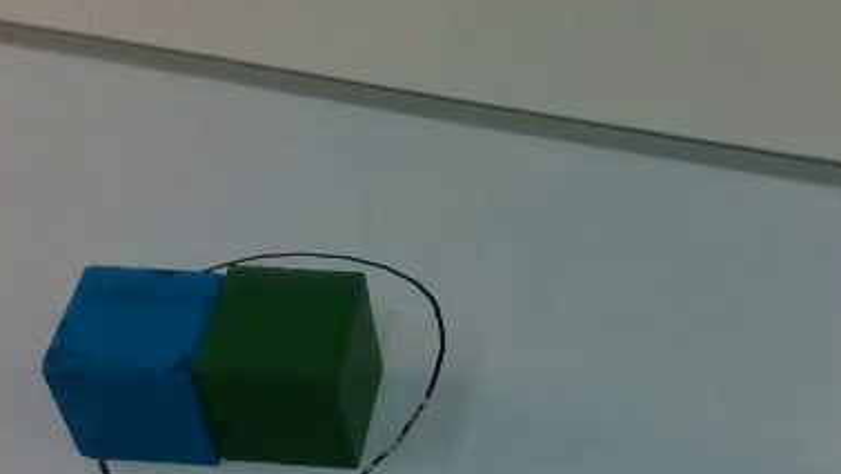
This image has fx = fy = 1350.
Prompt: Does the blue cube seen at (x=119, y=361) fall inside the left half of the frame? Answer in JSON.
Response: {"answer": "yes"}

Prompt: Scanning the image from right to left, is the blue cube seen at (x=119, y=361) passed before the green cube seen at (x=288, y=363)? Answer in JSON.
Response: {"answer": "no"}

